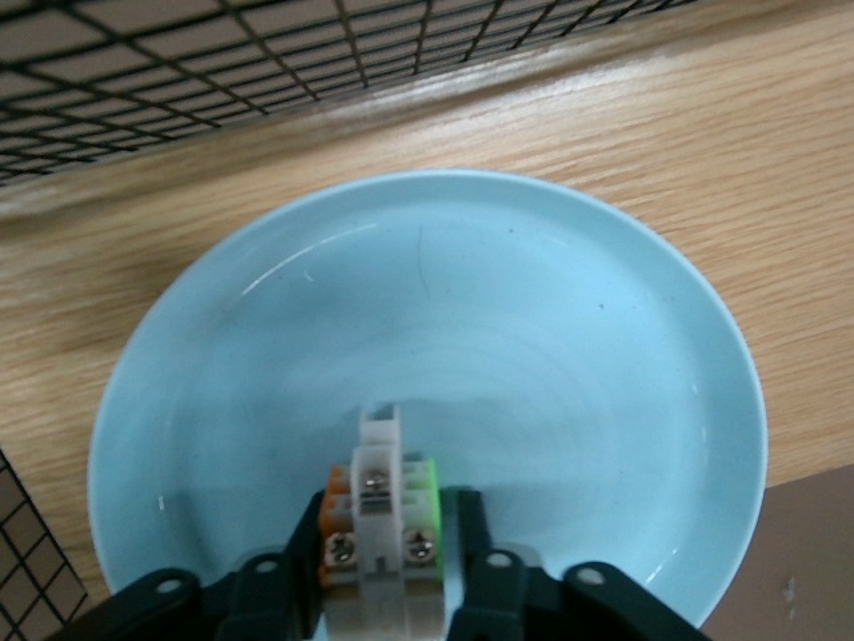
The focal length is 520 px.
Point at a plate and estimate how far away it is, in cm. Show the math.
Location: (570, 373)
Opposite edges: (115, 370), (762, 407)
Span in the image = √((762 - 115)² + (407 - 370)²) = 648 px
Physical span ≈ 17.5 cm
Depth = focal length · physical span / span in the image = 520 · 17.5 / 648 = 14.0 cm
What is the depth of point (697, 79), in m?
0.135
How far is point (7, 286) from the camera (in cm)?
13.4
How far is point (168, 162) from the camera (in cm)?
12.9
